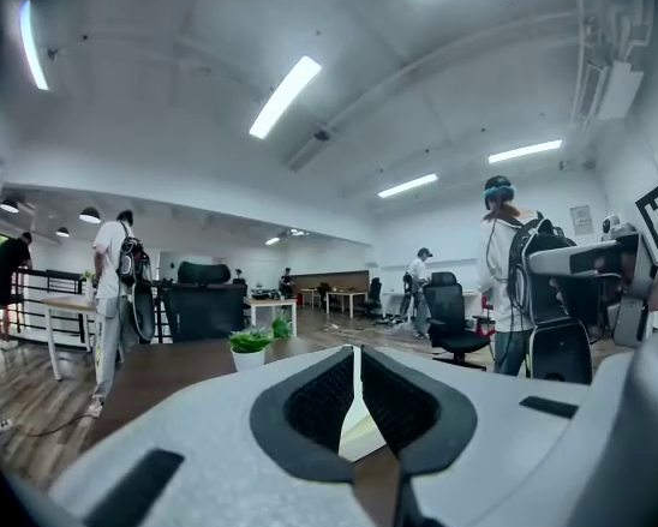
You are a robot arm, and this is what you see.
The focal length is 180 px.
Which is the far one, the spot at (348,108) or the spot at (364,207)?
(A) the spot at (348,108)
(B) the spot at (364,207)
(B)
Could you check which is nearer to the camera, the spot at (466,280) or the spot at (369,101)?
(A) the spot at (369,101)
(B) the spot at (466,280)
(A)
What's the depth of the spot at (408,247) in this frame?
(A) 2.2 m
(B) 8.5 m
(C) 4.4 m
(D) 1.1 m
(C)
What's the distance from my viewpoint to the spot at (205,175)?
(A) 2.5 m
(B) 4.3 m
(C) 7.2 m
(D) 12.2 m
(A)
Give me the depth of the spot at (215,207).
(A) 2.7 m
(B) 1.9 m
(A)
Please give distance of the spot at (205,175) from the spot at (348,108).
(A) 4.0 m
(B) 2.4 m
(B)
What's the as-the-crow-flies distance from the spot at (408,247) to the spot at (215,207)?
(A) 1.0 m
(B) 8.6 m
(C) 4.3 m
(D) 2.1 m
(C)
